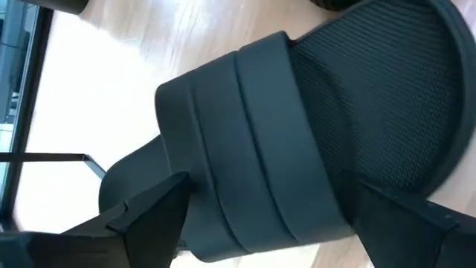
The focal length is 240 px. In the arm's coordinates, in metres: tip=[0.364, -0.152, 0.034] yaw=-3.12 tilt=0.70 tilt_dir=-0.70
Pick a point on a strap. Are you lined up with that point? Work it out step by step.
Strap: at (186, 161)
Going straight down, the gripper lands at: (262, 178)
Error right in the image ≈ -0.033 m
Error up in the image ≈ 0.008 m
Image right, in the arm's axes = (cos(yaw), sin(yaw)) = (cos(-3.12), sin(-3.12)) = (-1.000, -0.022)
Image up, in the arm's axes = (-sin(yaw), cos(yaw)) = (0.022, -1.000)
Move = error right × image right + error up × image up = -0.033 × (-1.000, -0.022) + 0.008 × (0.022, -1.000) = (0.033, -0.007) m
Target = tip + move = (0.364, -0.152) + (0.033, -0.007) = (0.397, -0.159) m
Distance to move = √(0.033² + (-0.007)²) = 0.034 m
Lined up (within 0.02 m)? 0.034 ≥ 0.02, so no
